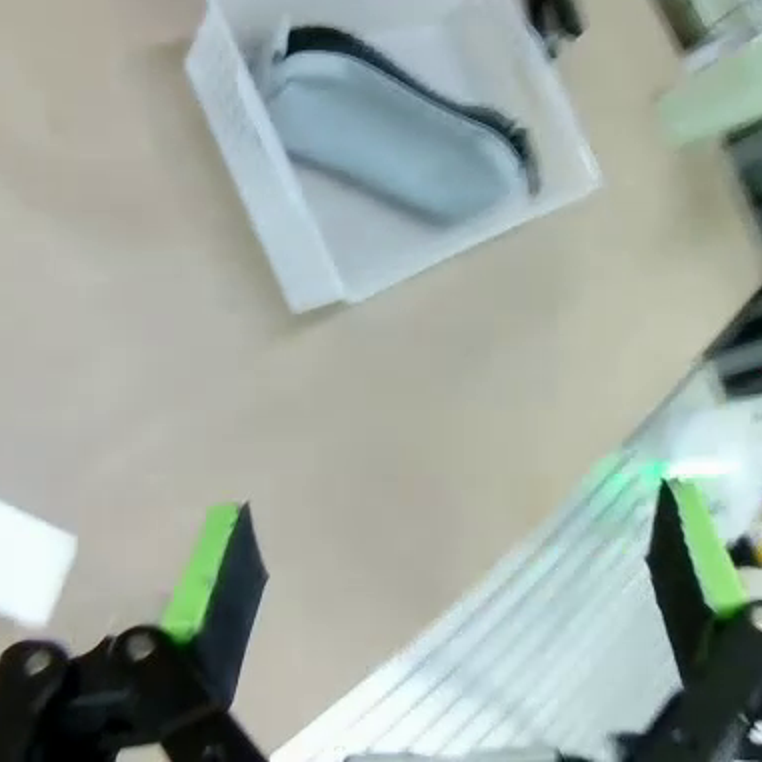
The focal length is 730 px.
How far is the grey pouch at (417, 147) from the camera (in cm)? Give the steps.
True size: about 19.7 cm
Endpoints: (268, 69), (511, 197)
Apparent size = sqrt((511 - 268)^2 + (197 - 69)^2) = 275 px
Distance = focal length * true size / apparent size = 730 * 19.7 / 275 = 52.3 cm
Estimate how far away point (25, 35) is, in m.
0.407
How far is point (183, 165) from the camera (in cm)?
45.4
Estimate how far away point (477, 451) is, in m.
0.540
